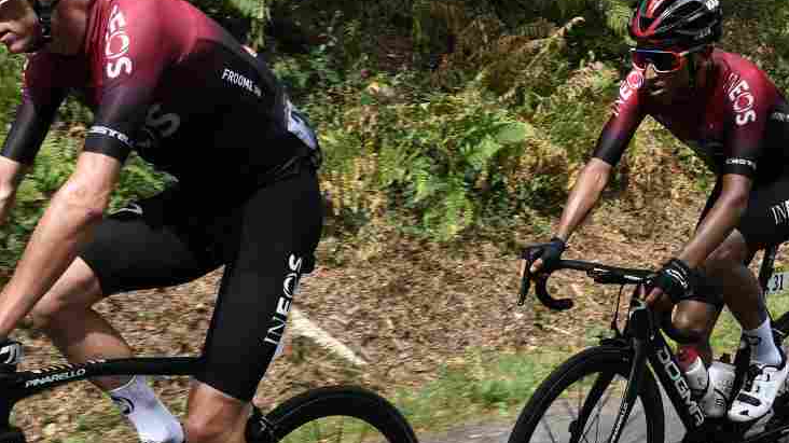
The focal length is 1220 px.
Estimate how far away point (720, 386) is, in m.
5.457
